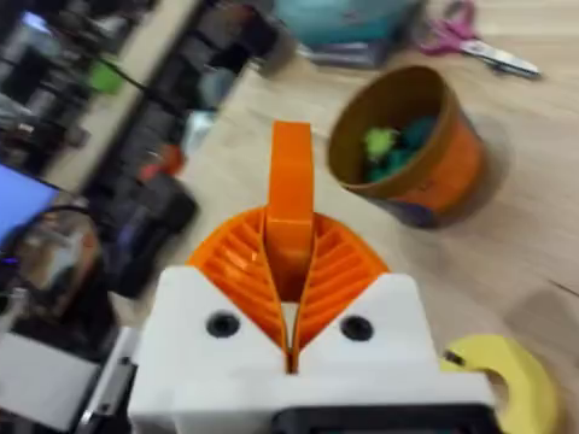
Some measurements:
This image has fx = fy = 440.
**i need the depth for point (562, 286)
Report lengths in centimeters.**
35.5 centimeters.

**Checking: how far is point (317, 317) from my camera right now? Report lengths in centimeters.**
14.8 centimeters.

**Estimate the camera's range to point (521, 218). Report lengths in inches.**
16.0 inches.

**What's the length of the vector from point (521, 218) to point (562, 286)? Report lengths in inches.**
2.9 inches.

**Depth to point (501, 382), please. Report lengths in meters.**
0.343 meters.

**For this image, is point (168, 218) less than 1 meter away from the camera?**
Yes.

